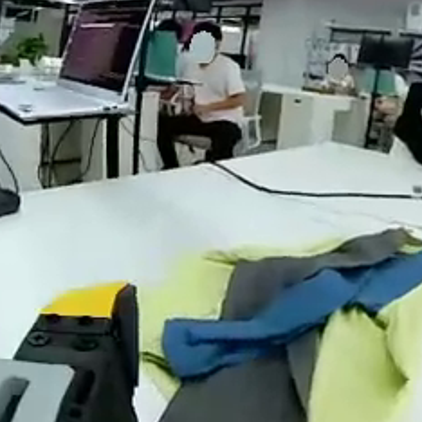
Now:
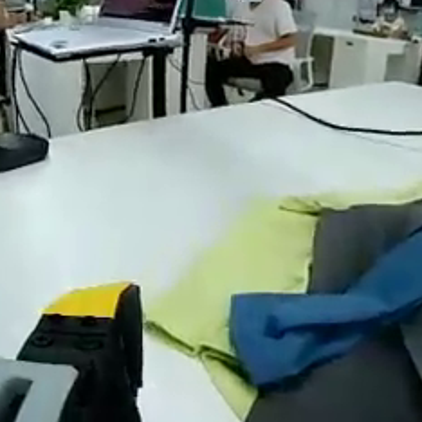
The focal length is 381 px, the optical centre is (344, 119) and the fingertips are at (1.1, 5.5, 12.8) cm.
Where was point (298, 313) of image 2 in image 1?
[210, 331]
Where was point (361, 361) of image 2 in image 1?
[253, 367]
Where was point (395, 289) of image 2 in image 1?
[286, 318]
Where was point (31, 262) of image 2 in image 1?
[6, 296]
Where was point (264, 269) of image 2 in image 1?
[190, 302]
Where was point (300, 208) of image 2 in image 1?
[221, 258]
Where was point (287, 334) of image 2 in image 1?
[200, 344]
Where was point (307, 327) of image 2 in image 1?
[215, 340]
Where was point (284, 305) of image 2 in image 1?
[200, 326]
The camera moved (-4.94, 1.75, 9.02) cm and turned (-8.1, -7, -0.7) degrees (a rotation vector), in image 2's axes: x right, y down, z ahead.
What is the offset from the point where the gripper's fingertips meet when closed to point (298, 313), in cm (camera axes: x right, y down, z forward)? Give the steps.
In image 1: (210, 331)
Lens distortion: too large to triangulate
Estimated depth: about 19.4 cm
Right of the camera: about -2.6 cm
Down from the camera: about 11.0 cm
From the fingertips = (right, down, depth) - fingertips = (-2.6, 11.0, 19.4) - (1.1, 5.5, 12.8) = (-3.7, 5.5, 6.6) cm
Between the fingers? no
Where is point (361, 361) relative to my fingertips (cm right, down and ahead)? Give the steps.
In image 1: (253, 367)
Lens distortion: too large to triangulate
Estimated depth: about 18.4 cm
Right of the camera: about 1.0 cm
Down from the camera: about 13.8 cm
From the fingertips = (right, down, depth) - fingertips = (1.0, 13.8, 18.4) - (1.1, 5.5, 12.8) = (-0.1, 8.3, 5.6) cm
Between the fingers? no
